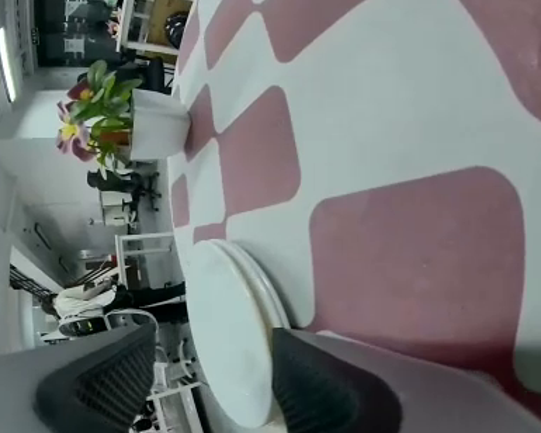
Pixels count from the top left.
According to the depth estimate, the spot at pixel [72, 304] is 4 feet from the camera.
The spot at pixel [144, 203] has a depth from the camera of 12 feet.
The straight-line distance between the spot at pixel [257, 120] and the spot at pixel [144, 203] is 14 feet.
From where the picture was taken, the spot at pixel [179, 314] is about 7 feet away.
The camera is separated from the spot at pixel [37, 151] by 7 feet.
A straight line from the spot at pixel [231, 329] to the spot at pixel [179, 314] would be 7 feet long.
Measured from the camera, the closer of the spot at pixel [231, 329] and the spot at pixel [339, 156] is the spot at pixel [339, 156].
